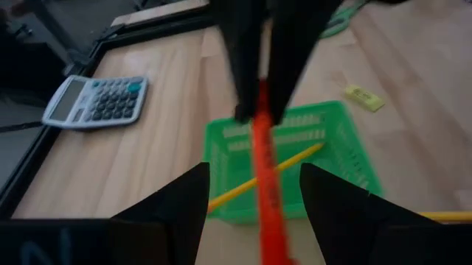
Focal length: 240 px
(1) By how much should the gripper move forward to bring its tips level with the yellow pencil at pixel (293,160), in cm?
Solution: ~14.1 cm.
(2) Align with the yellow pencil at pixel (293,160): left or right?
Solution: Right.
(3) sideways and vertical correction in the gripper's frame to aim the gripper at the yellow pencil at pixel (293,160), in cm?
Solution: 5.1 cm to the right and 6.1 cm down.
